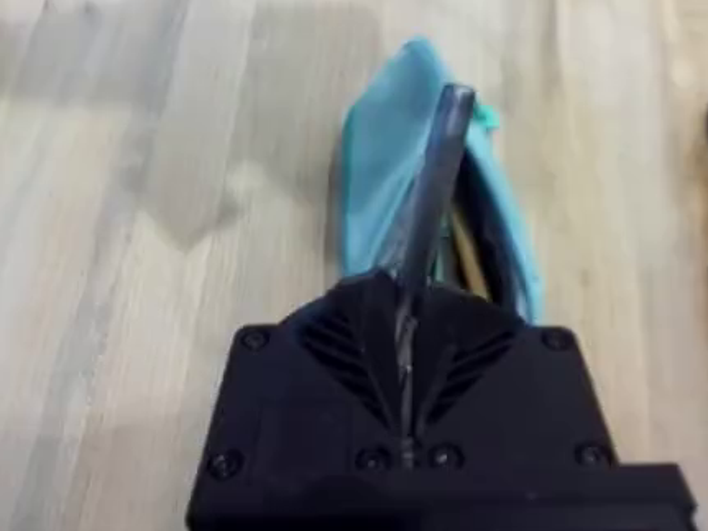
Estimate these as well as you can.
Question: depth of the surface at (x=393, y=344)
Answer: around 0.134 m

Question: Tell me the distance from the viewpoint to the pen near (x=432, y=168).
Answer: around 0.160 m

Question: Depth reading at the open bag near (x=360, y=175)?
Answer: around 0.351 m

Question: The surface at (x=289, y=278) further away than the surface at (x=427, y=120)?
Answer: yes

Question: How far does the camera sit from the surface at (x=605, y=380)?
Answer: around 0.360 m

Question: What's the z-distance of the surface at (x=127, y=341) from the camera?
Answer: around 0.348 m

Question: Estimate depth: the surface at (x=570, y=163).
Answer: around 0.411 m

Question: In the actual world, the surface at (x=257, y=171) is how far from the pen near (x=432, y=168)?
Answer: around 0.246 m

